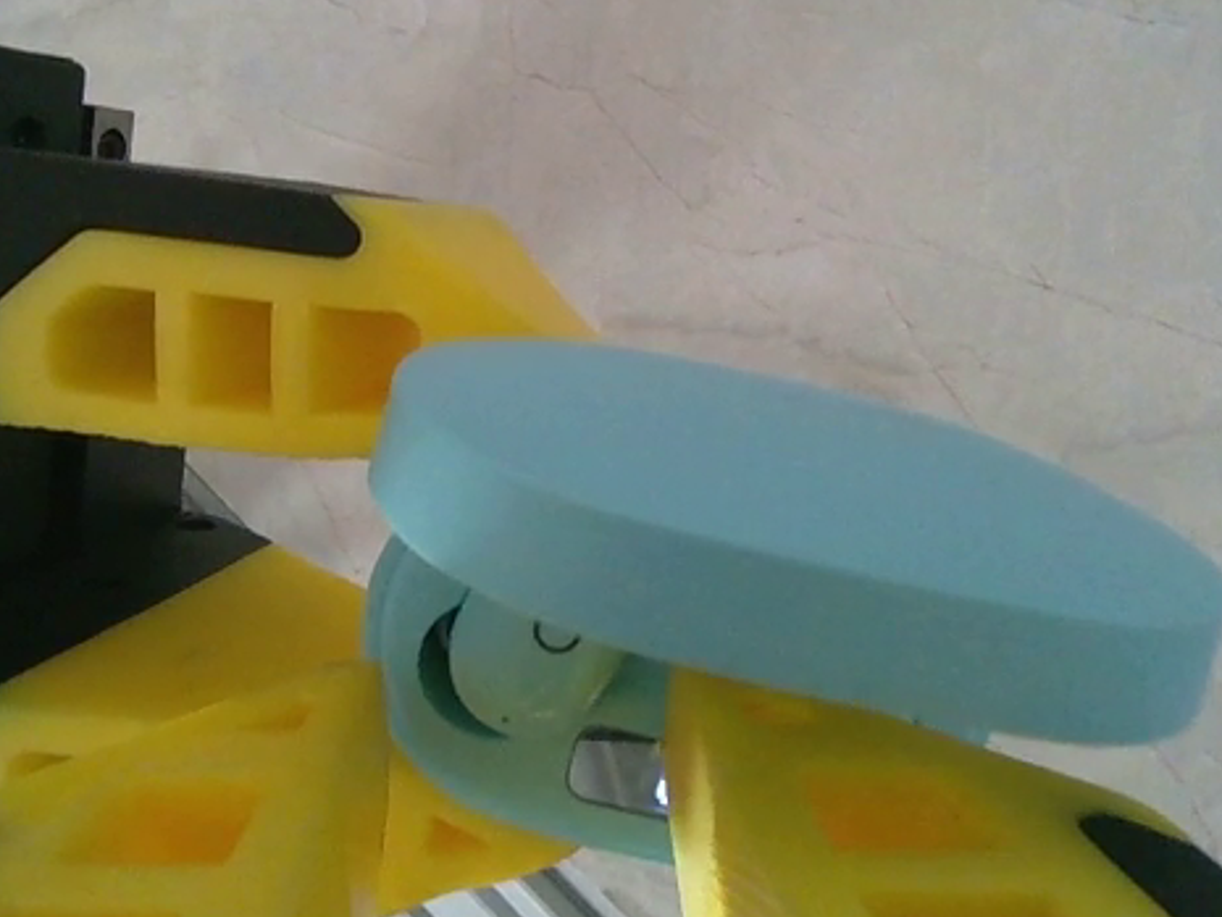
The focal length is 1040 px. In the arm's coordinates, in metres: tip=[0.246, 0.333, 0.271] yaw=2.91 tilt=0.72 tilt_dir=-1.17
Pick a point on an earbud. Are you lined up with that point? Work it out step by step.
Earbud: pixel (526, 676)
Spot straight below the gripper: (522, 713)
Gap right in the picture ≈ 0.001 m
Gap up in the picture ≈ 0.003 m
Picture right, in the arm's axes = (cos(yaw), sin(yaw)) = (cos(2.91), sin(2.91)) = (-0.973, 0.230)
Picture up, in the arm's axes = (-sin(yaw), cos(yaw)) = (-0.230, -0.973)
Move = gap right · picture right + gap up · picture up = 0.001 · (-0.973, 0.230) + 0.003 · (-0.230, -0.973) = (-0.002, -0.003) m
New position = tip + move = (0.246, 0.333) + (-0.002, -0.003) = (0.244, 0.330) m
Distance to move = √((-0.002)² + (-0.003)²) = 0.004 m
Lined up (within 0.02 m)? 0.004 < 0.02, so yes
